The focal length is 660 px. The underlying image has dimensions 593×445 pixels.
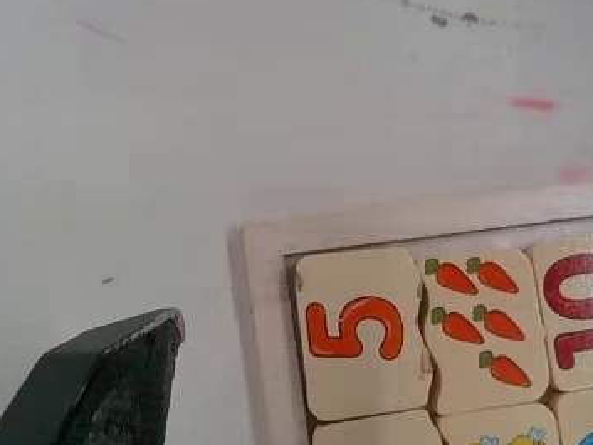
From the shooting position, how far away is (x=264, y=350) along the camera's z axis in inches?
5.70

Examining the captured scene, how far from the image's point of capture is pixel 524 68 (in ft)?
0.542

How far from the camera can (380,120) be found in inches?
6.26

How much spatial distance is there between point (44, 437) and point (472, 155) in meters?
0.123

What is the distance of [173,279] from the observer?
0.148 meters

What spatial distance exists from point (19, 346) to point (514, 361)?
4.25 inches

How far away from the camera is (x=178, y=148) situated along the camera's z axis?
15.3cm

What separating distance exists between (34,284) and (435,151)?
0.314 ft

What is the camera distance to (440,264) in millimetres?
149

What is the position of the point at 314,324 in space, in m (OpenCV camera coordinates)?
(0.004, 0.023, 0.146)

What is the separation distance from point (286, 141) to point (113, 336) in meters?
0.082

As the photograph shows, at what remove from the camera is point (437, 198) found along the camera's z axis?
0.157 meters

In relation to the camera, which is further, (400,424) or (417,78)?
(417,78)

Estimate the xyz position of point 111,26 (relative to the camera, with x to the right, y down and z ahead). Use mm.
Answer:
(-42, -45, 156)

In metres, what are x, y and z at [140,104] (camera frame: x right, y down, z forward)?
(-0.035, -0.026, 0.154)

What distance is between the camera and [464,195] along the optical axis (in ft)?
0.518

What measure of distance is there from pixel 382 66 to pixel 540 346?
0.076 m

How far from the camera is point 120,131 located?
0.500 feet

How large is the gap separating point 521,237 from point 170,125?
8.6 cm
